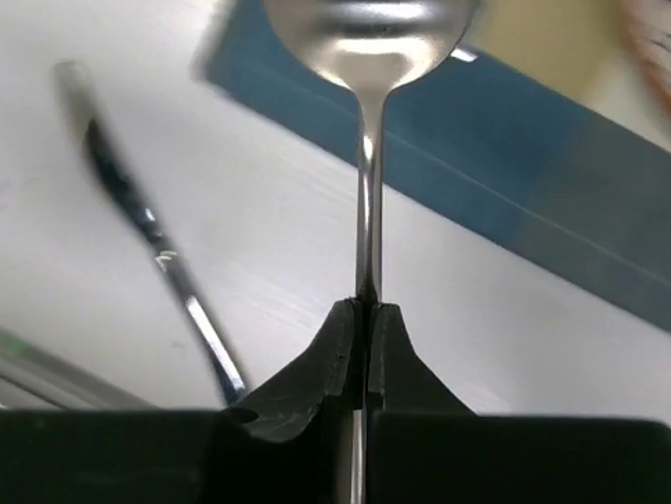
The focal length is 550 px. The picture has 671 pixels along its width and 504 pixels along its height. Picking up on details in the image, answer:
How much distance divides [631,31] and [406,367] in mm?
234

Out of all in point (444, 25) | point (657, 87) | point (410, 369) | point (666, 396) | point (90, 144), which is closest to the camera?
point (410, 369)

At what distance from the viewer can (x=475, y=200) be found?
278 millimetres

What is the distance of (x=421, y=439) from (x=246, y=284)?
0.290m

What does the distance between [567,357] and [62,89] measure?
316 millimetres

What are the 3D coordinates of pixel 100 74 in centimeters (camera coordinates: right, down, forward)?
(-12.8, -9.7, 30.8)

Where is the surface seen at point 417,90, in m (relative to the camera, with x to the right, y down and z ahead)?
(0.042, -0.082, 0.272)

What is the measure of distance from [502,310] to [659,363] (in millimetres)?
89

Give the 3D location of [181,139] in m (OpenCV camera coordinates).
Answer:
(-0.084, -0.062, 0.306)

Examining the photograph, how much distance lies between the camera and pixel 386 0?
12.1 cm

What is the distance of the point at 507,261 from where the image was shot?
28.3 centimetres

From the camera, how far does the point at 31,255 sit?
1.120 feet

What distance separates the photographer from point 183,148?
30.7cm

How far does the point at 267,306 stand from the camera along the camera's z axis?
317mm

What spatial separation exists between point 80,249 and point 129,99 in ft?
0.309

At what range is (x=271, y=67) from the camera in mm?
284

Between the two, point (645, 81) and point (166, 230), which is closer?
point (645, 81)

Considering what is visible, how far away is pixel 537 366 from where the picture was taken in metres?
0.292

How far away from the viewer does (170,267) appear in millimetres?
323

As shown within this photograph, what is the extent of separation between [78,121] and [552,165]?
260 millimetres

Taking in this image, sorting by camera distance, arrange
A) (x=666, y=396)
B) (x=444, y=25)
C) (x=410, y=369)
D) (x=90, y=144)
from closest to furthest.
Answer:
(x=410, y=369)
(x=444, y=25)
(x=666, y=396)
(x=90, y=144)

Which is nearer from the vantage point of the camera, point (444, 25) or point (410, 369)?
point (410, 369)
